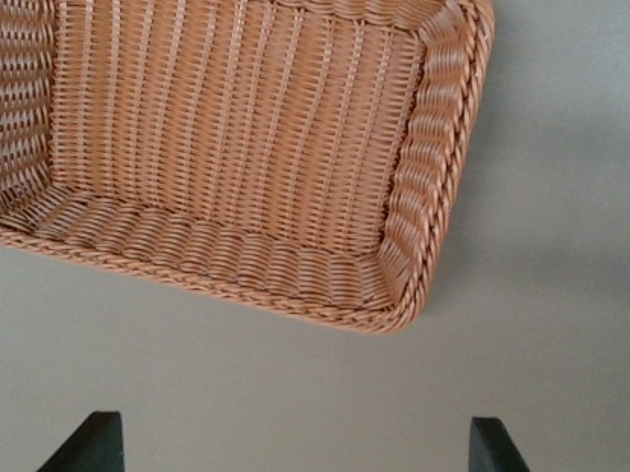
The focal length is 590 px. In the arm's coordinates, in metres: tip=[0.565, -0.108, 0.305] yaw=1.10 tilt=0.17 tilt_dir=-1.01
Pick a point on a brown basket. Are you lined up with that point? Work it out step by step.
Brown basket: at (445, 144)
Where the gripper would land: (354, 217)
Error right in the picture ≈ 0.063 m
Error up in the picture ≈ 0.060 m
Picture right, in the arm's axes = (cos(yaw), sin(yaw)) = (cos(1.10), sin(1.10)) = (0.454, 0.891)
Picture up, in the arm's axes = (-sin(yaw), cos(yaw)) = (-0.891, 0.454)
Move = error right · picture right + error up · picture up = 0.063 · (0.454, 0.891) + 0.060 · (-0.891, 0.454) = (-0.025, 0.083) m
New position = tip + move = (0.565, -0.108) + (-0.025, 0.083) = (0.540, -0.025) m
Distance to move = √((-0.025)² + 0.083²) = 0.087 m
Lined up (within 0.02 m)? 0.087 ≥ 0.02, so no
